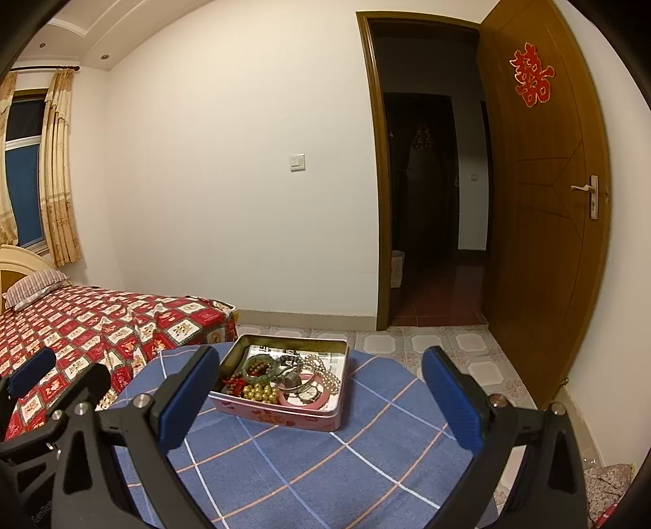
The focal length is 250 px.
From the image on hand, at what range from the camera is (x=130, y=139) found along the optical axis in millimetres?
1371

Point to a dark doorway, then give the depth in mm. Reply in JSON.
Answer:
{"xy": [431, 183], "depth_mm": 2548}

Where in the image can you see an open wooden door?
[545,195]

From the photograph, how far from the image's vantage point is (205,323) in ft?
1.99

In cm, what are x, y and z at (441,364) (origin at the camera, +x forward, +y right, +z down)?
(8.8, 5.0, 3.5)

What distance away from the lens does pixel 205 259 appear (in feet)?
5.30

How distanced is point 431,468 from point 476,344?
134.8cm

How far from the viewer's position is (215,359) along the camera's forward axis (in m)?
0.10

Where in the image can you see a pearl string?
(327, 376)

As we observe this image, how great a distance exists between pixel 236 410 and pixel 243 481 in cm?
11.2

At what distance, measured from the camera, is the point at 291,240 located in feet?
4.76

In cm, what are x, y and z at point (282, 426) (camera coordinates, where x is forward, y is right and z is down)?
(29.9, -4.9, 20.6)

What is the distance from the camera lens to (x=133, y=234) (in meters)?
1.68

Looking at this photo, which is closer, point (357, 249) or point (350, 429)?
point (350, 429)

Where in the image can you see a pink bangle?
(303, 401)

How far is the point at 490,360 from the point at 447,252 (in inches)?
77.93

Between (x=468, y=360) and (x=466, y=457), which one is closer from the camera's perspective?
(x=466, y=457)

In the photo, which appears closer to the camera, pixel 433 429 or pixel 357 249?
pixel 433 429

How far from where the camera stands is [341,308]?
5.109ft

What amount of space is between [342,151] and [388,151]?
0.25 m

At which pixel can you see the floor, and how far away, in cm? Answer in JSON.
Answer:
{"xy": [459, 346], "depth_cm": 126.3}

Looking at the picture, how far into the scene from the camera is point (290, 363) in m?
0.42

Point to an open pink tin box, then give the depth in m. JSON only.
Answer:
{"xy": [280, 415], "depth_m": 0.288}
